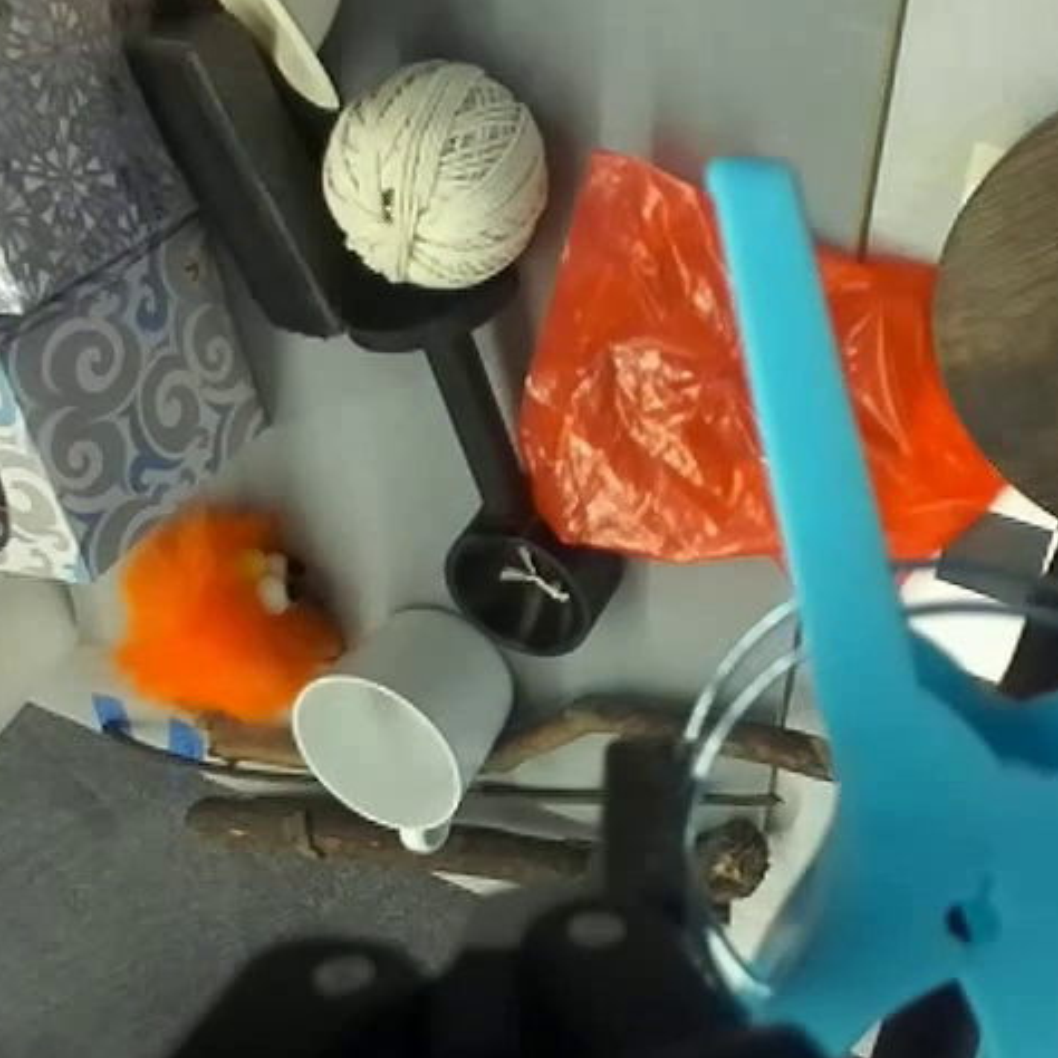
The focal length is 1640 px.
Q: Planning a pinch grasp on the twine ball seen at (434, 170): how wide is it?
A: Around 80 millimeters across.
